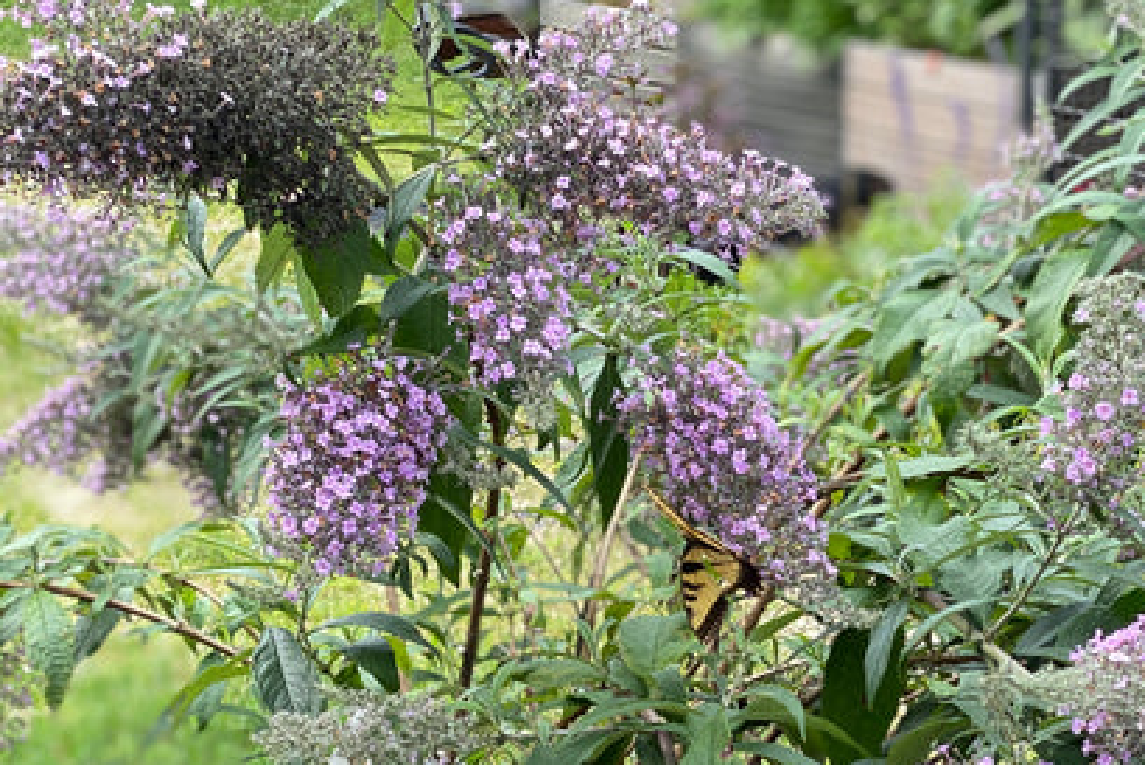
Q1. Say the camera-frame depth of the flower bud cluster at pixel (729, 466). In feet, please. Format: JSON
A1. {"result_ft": 4.7}

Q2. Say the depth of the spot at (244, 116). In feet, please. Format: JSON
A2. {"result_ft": 4.6}

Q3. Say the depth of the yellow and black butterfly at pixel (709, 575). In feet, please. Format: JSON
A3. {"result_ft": 5.1}

